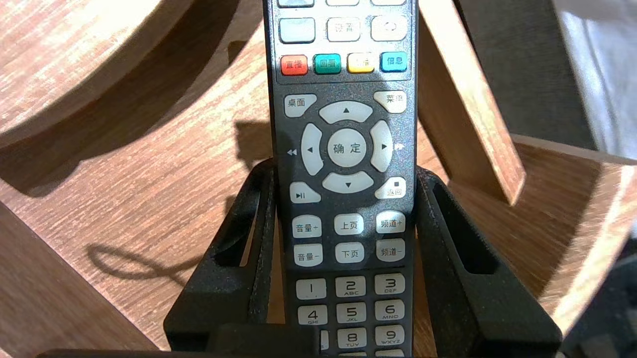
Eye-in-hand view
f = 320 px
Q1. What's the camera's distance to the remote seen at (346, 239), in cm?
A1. 9.5 centimeters or so.

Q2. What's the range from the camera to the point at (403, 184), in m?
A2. I'd say 0.093 meters.

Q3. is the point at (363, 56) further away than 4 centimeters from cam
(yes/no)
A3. Yes

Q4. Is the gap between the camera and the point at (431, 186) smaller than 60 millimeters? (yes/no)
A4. No

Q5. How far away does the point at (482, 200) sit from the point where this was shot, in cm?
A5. 18.2 centimeters, roughly.

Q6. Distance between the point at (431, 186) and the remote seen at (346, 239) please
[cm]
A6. approx 2.9 centimeters

